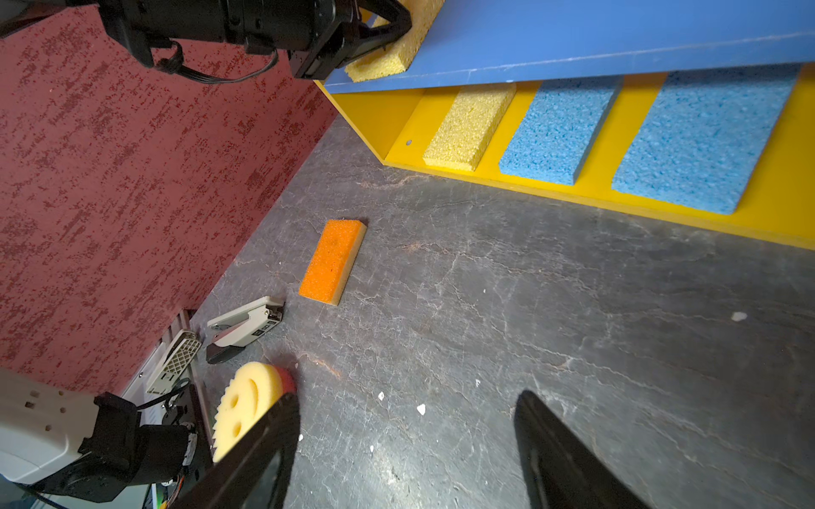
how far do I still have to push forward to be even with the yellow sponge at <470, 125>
around 12.7 in
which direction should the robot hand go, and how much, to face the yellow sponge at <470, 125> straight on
3.3 in to the right, 2.3 in up
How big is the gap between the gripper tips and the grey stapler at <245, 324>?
around 16.4 in
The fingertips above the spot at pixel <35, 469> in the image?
yes
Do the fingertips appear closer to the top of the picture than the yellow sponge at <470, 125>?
no
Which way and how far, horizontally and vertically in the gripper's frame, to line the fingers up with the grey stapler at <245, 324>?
9.4 in to the left, 7.9 in down
